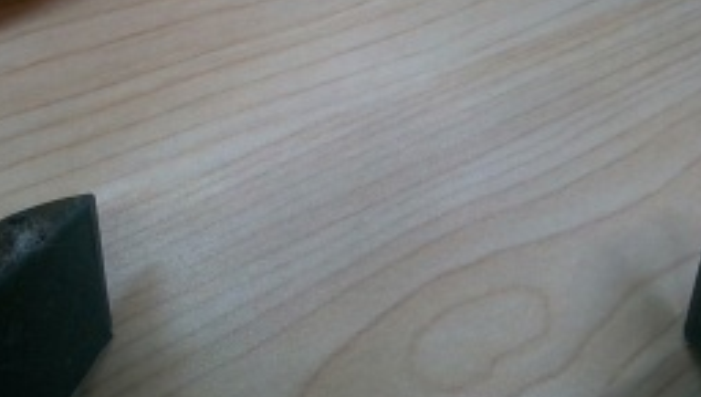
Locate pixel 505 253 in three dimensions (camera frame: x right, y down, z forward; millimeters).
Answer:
(26, 9, 101)

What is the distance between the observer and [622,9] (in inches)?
4.90

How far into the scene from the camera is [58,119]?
0.365 feet

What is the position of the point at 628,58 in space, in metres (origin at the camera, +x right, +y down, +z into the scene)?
(0.056, -0.028, 0.119)

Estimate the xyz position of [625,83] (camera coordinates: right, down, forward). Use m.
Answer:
(0.054, -0.022, 0.117)

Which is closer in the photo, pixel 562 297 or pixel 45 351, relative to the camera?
pixel 45 351

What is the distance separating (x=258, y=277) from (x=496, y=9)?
74 millimetres

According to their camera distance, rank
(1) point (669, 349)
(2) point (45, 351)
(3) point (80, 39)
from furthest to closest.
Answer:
(3) point (80, 39) > (1) point (669, 349) > (2) point (45, 351)

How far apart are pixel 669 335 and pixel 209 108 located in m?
0.09

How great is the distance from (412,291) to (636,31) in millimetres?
73

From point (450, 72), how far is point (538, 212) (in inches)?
1.28

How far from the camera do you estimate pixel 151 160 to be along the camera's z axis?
0.11 m

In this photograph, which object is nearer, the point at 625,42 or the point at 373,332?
the point at 373,332

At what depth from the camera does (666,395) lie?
92 mm

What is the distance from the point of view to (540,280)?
0.10 m

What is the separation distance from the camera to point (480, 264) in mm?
100

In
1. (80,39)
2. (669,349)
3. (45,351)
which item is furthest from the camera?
(80,39)

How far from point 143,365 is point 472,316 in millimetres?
53

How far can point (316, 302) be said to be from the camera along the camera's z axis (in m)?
0.10

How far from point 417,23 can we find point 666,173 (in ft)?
0.18

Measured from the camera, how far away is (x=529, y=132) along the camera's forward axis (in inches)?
4.39

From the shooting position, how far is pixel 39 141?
109mm

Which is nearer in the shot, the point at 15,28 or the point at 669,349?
the point at 669,349
